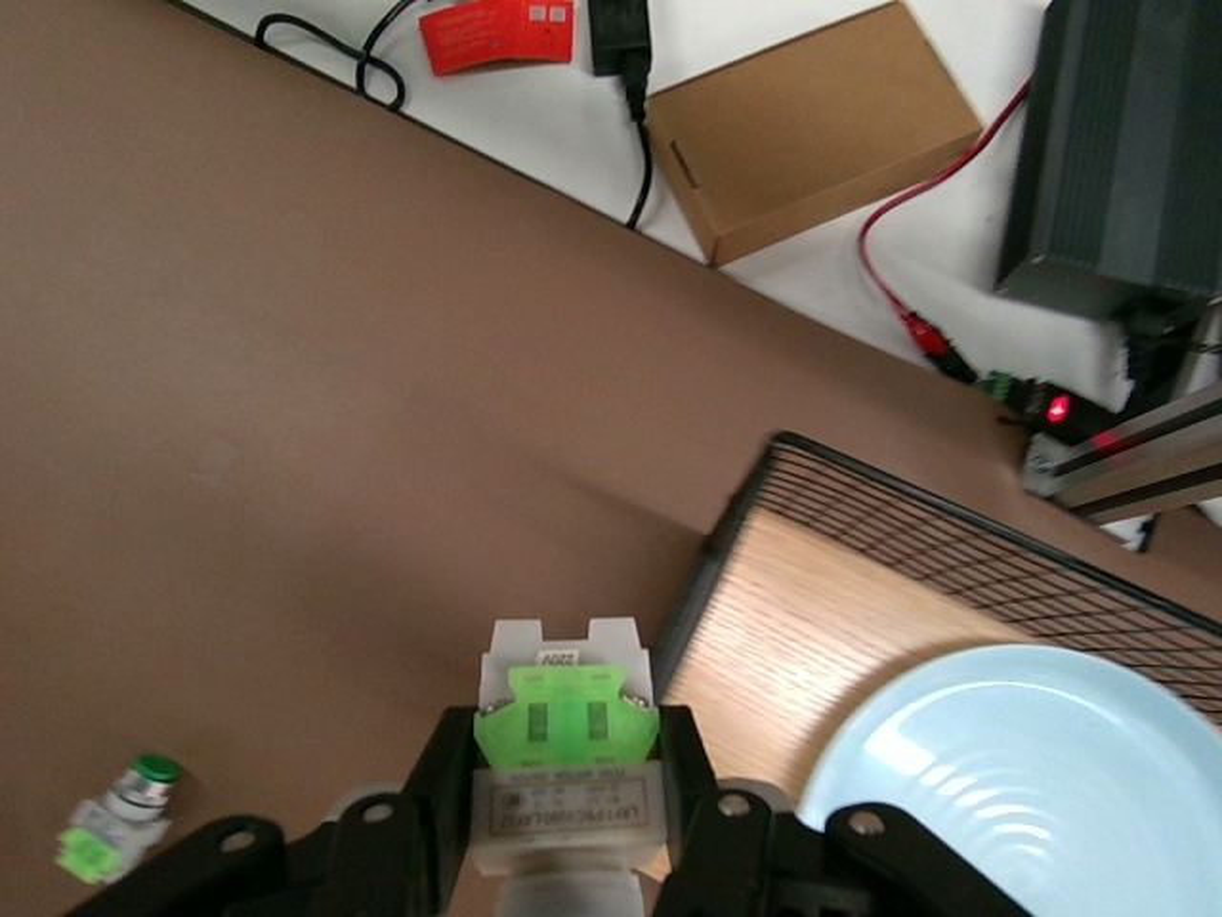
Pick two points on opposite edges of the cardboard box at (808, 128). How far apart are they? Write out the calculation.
Real size: about 20.3 cm
Opposite edges: (671, 187), (947, 70)
Size in the image = sqrt((947 - 671)^2 + (187 - 70)^2) = 300 px
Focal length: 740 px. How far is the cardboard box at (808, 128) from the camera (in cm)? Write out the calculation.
Depth = focal length * real size / size in the image = 740 * 20.3 / 300 = 50.1 cm
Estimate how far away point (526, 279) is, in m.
0.52
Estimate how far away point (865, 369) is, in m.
0.49
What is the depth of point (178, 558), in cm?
48.3
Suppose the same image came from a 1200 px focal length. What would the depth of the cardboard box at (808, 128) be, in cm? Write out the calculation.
Depth = focal length * real size / size in the image = 1200 * 20.3 / 300 = 81.2 cm
